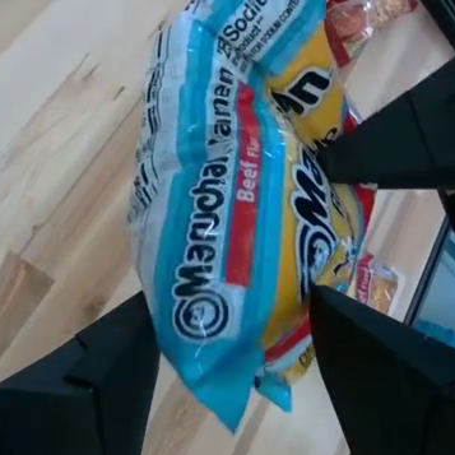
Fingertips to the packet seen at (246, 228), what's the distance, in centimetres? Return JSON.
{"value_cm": 2.3}
